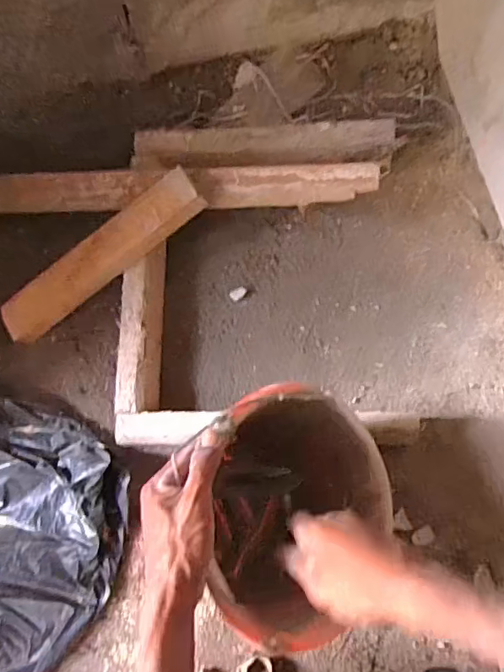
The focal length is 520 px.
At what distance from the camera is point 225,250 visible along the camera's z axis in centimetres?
79.4

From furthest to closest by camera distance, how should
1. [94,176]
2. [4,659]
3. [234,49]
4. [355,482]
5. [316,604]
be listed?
[234,49] > [94,176] > [4,659] > [355,482] > [316,604]

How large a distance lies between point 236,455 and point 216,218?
0.375 meters

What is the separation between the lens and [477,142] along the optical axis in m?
0.804

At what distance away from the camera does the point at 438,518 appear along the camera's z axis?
0.660m

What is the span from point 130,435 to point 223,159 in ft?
1.264

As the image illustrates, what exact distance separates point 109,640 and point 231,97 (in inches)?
31.40

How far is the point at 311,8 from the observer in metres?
0.841

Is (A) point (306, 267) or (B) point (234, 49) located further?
(B) point (234, 49)

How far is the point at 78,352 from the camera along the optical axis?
2.480 feet

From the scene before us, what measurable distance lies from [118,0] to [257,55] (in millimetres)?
227

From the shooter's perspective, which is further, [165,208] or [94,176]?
[94,176]

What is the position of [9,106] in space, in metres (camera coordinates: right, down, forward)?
(-0.408, -0.386, 0.907)

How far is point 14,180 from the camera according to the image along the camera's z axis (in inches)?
30.66

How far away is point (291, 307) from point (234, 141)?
0.845 ft

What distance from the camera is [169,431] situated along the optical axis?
2.233 ft

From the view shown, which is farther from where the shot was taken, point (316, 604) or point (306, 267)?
point (306, 267)

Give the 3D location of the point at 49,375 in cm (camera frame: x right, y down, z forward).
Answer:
(-28.5, 5.6, 74.2)

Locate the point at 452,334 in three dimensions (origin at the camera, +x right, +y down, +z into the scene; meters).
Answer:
(0.284, -0.002, 0.735)

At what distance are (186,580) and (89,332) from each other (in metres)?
0.454

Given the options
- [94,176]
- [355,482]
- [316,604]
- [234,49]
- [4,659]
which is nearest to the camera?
[316,604]

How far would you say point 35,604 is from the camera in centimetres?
65.5

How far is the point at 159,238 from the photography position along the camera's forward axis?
0.702m
